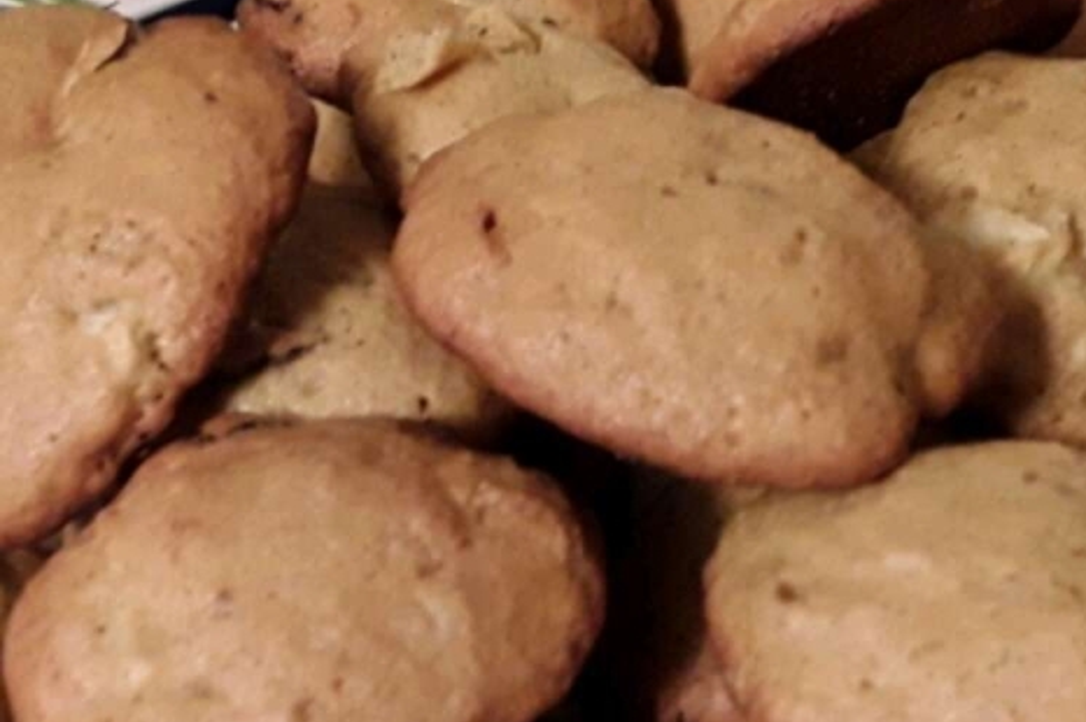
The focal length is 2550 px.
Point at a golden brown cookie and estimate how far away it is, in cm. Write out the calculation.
Location: (683, 289)
Endpoints: (408, 201), (968, 378)
Apparent span = sqrt((968 - 408)^2 + (378 - 201)^2) = 587 px
Actual span ≈ 6.5 cm
Depth = focal length * actual span / apparent span = 2550 * 6.5 / 587 = 28.2 cm
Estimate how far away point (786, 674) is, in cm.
27.6
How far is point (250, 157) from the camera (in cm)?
29.2
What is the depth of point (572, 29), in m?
0.345
